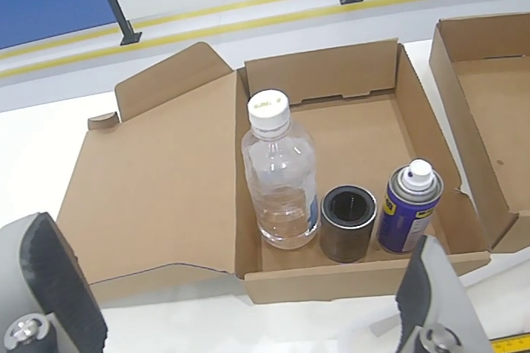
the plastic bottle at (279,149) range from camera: 11.6 in.
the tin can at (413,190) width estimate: 1.6 in.
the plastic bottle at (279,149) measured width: 2.4 in.
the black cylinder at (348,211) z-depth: 13.4 in.
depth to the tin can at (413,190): 11.4 in.
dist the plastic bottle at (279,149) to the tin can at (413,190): 4.6 in.
